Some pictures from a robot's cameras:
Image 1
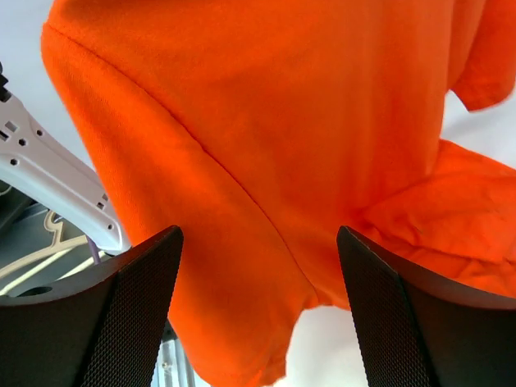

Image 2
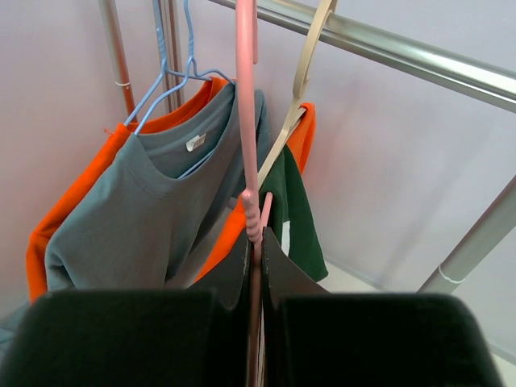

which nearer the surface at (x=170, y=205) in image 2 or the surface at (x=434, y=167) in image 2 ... The surface at (x=170, y=205) in image 2
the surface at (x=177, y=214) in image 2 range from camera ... 43.5 cm
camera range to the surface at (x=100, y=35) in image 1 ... 13.3 cm
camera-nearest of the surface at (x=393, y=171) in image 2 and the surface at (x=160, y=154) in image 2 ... The surface at (x=160, y=154) in image 2
